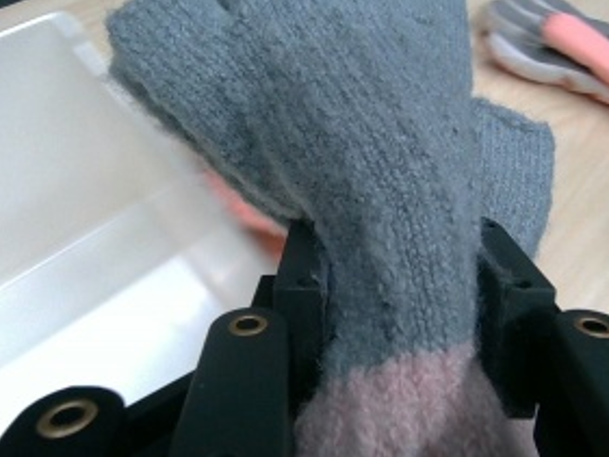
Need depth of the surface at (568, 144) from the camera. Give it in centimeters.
37.9 cm
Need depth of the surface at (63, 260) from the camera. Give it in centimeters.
30.0 cm
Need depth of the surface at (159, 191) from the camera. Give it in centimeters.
30.1 cm
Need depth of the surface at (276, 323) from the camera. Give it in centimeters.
7.5 cm
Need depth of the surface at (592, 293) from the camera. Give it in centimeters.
32.0 cm
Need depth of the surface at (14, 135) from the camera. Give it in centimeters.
22.3 cm
